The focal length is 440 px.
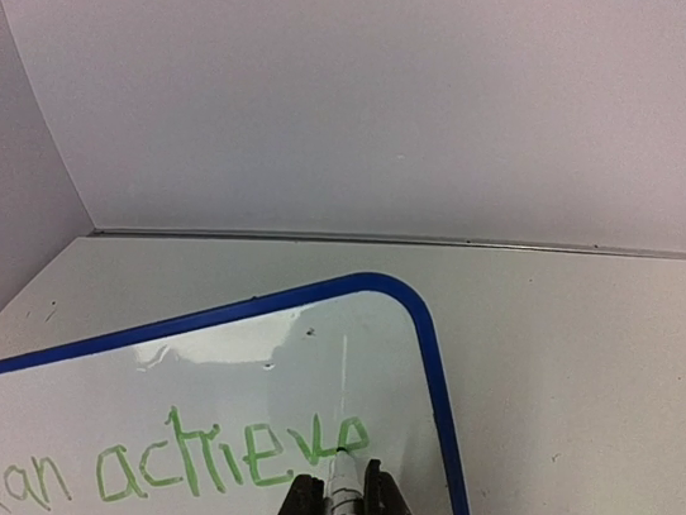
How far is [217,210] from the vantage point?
0.619m

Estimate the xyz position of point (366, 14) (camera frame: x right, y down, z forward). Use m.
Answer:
(0.023, -0.242, 0.389)

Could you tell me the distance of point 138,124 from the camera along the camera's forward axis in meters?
0.570

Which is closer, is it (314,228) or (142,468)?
(142,468)

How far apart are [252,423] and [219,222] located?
0.533 m

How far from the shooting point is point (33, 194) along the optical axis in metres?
0.626

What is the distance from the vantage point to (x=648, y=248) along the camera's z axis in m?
0.422

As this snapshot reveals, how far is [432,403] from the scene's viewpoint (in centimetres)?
13.2

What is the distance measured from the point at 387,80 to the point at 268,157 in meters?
0.186

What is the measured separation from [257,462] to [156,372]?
46mm

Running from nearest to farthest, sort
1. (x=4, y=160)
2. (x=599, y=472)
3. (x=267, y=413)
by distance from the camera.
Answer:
1. (x=267, y=413)
2. (x=599, y=472)
3. (x=4, y=160)

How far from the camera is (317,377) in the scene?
0.133 m

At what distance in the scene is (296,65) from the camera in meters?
0.446

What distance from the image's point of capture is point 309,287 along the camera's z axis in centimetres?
13.5

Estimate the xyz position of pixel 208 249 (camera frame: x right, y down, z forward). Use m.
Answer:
(-0.184, -0.011, 0.579)

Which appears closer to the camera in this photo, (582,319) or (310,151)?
(582,319)

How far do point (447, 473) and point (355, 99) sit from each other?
402 millimetres

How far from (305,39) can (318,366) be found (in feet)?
1.303

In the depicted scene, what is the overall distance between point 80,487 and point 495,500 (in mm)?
241

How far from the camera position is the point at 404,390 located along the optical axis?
0.132 meters

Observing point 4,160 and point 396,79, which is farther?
point 4,160

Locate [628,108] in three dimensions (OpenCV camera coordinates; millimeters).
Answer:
(279, -149, 349)

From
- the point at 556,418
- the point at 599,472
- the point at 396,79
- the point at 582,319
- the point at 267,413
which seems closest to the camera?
the point at 267,413
